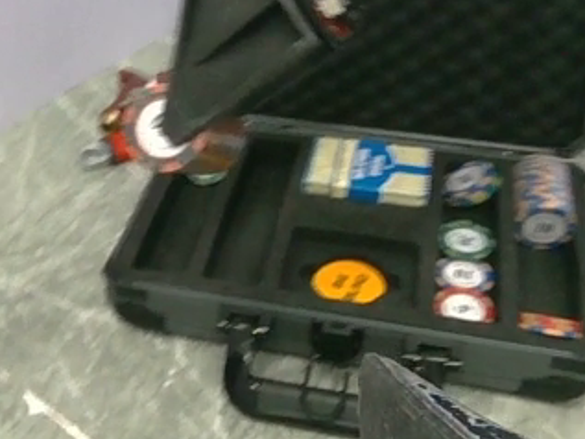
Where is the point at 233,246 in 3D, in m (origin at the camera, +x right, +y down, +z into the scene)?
(-0.046, 0.020, 0.601)

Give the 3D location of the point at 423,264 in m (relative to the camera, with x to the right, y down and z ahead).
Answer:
(0.087, 0.032, 0.564)

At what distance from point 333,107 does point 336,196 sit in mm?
122

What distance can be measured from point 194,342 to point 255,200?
13.4cm

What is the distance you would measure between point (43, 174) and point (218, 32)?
42.1 cm

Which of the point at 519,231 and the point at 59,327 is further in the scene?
the point at 519,231

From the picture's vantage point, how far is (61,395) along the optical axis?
52.5cm

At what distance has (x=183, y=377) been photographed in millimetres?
545

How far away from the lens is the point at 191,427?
0.513m

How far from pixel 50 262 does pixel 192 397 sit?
0.181m

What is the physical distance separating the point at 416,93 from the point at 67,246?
1.044ft

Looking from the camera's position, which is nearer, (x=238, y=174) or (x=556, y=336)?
(x=556, y=336)

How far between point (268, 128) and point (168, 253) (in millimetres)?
158

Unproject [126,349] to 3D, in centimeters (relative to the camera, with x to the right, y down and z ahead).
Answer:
(-12.0, 9.4, 56.0)

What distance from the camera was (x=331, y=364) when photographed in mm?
546

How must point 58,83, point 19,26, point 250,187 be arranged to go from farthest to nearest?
point 58,83
point 19,26
point 250,187

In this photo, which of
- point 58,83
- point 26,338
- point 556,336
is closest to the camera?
point 556,336

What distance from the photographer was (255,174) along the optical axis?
670 mm

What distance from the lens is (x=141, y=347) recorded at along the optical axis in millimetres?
562

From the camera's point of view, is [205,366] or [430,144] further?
[430,144]

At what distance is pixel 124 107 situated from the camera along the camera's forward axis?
759mm

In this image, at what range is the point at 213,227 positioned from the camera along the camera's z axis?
1.922 ft

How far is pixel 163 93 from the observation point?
0.365 meters
